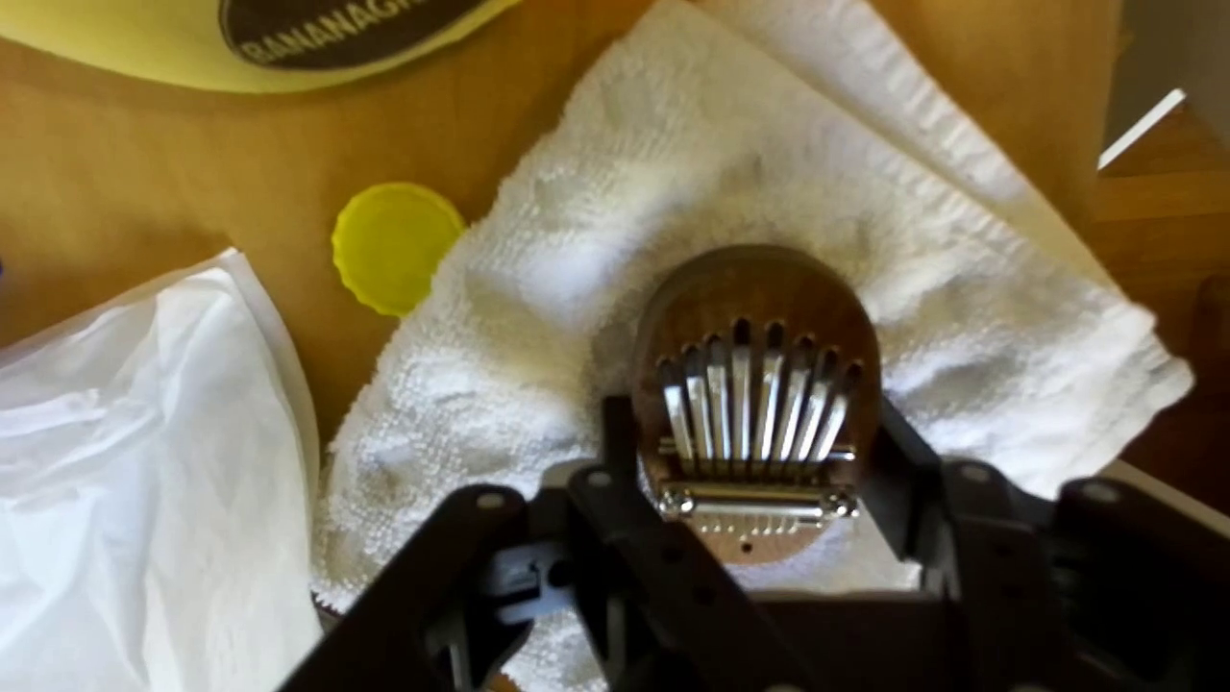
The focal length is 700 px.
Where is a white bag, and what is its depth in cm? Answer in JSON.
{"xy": [159, 455], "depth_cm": 18.0}
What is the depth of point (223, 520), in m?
0.182
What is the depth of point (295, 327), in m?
0.179
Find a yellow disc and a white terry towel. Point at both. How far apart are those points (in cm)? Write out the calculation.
Yellow disc: at (399, 229), depth ~ 16.7 cm
White terry towel: at (762, 128), depth ~ 13.9 cm
Difference in the image plane ~ 8.2 cm
Depth difference = 16.7 - 13.9 = 2.8 cm
Distance = sqrt(difference in the image plane**2 + depth difference**2) = sqrt(8.2**2 + 2.8**2) = 8.7 cm
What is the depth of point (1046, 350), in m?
0.153
